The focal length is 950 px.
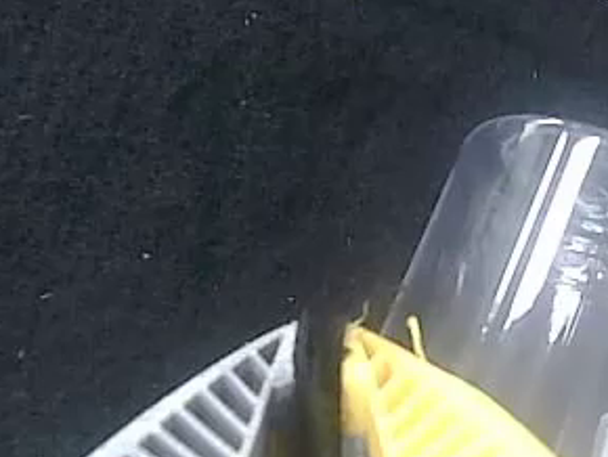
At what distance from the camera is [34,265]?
17.7 centimetres

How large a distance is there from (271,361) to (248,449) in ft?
0.08

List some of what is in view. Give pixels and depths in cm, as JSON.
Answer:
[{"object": "bottle", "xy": [567, 237], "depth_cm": 14.4}]

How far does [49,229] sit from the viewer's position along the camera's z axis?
179mm

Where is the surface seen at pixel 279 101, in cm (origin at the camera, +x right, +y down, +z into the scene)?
(-0.5, -2.4, 18.5)

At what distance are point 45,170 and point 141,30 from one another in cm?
3.3

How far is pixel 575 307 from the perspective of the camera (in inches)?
5.58

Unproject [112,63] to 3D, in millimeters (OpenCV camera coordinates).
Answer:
(-37, -32, 190)

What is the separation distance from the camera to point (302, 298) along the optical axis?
178mm

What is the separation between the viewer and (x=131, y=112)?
0.18 metres

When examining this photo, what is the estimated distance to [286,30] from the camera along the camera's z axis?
0.633ft

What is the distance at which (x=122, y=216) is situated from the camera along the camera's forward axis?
0.18 metres

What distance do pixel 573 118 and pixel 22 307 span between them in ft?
0.36

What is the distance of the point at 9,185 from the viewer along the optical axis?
18.3 centimetres
